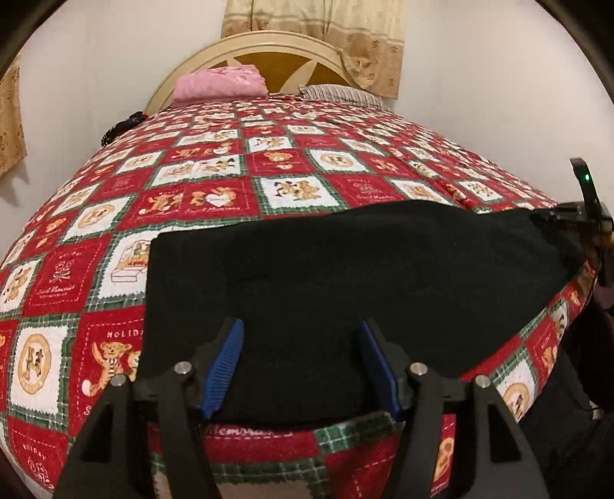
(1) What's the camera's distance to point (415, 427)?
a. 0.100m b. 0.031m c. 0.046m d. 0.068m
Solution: c. 0.046m
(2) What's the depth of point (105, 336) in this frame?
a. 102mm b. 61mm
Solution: a. 102mm
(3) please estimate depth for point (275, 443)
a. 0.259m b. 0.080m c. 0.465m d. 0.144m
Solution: b. 0.080m
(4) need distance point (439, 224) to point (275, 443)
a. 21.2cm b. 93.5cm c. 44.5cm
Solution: a. 21.2cm
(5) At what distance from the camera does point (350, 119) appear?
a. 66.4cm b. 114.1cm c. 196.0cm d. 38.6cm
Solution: a. 66.4cm
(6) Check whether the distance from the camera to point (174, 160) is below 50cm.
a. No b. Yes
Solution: b. Yes
